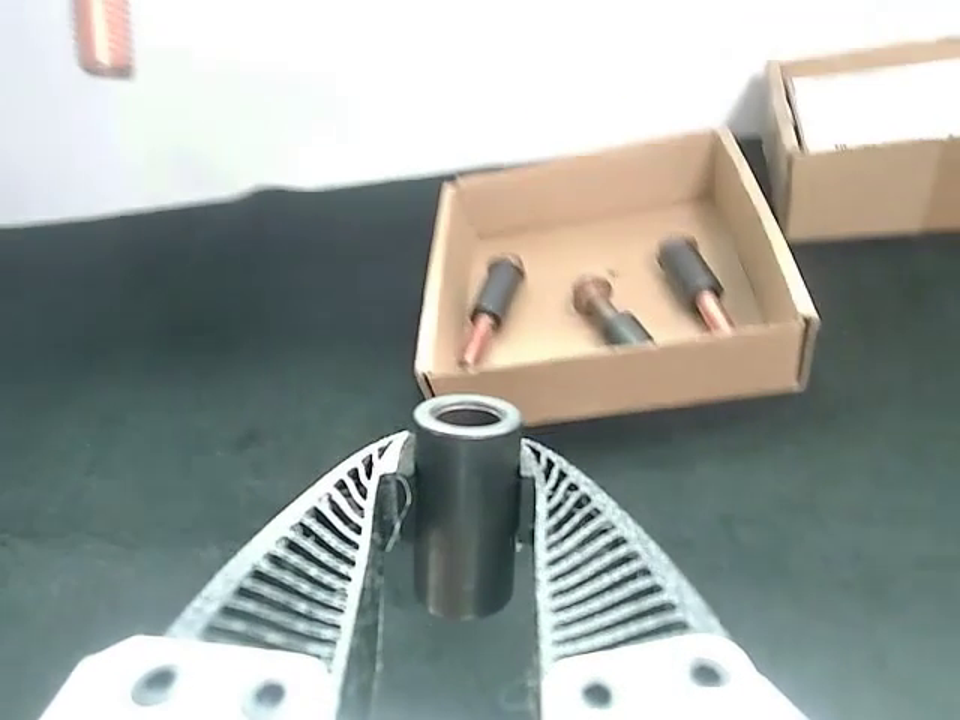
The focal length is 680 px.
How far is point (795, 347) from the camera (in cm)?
25.9
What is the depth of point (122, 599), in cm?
28.4
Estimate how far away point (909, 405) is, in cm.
26.4
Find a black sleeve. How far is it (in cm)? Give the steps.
Position in the image: (467, 518)
Edges: (467, 395), (467, 620)
Size in the image = 620 − 395 = 225 px
Physical size ≈ 4.2 cm
Depth = focal length × physical size ÷ size in the image = 680 × 4.2 ÷ 225 = 12.7 cm
